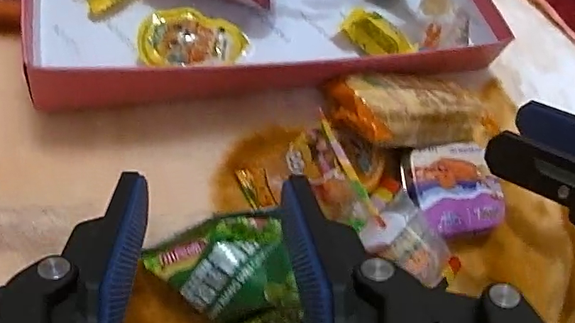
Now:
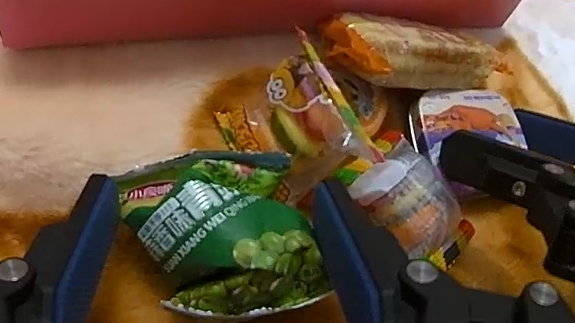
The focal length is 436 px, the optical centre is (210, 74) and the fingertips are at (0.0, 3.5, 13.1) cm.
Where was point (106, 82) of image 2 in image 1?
[137, 143]
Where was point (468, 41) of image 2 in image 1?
[458, 97]
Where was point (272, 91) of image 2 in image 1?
[291, 161]
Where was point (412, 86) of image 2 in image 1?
[407, 145]
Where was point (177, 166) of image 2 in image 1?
[206, 226]
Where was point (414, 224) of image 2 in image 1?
[411, 268]
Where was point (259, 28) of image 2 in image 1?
[272, 90]
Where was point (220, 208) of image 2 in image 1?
[247, 262]
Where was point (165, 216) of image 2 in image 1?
[203, 275]
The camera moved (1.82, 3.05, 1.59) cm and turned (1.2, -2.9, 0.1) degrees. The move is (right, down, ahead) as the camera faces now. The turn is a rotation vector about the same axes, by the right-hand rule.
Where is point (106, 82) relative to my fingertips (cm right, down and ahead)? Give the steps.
Match in image 1: (137, 143)
Lens distortion: small
With the camera's turn undone = (137, 143) rotated by (-1.2, 2.9, -0.1) degrees = (159, 152)
Disparity in y = 152 - 82 = 70 px
Pixels from centre = 152 - 74 = 78 px
Depth = (focal length × move down - pixels from centre × move ahead) / disparity = (436 × 3.05 - 78 × 1.59) / 70 = (1329.8 - 124.02) / 70 = 1205.78 / 70 = 17.2 cm
Right of the camera = (x - centre x) × depth / focal length = (106 - 210) × 17.2 / 436 = -4.1 cm
Down from the camera = (y - centre y) × depth / focal length = (82 - 74) × 17.2 / 436 = 0.3 cm
Offset = (right, down, depth) - fingertips = (-4.1, 0.3, 17.2) - (0.0, 3.5, 13.1) = (-4.1, -3.2, 4.1) cm
Between the fingers? no
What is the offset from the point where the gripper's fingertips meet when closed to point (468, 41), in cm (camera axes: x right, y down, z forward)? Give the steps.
Match in image 1: (458, 97)
Lens distortion: too large to triangulate
Estimated depth ≈ 16.7 cm
Right of the camera ≈ 11.4 cm
Down from the camera ≈ -1.4 cm
Offset = (right, down, depth) - fingertips = (11.4, -1.4, 16.7) - (0.0, 3.5, 13.1) = (11.4, -4.9, 3.6) cm
Between the fingers? no
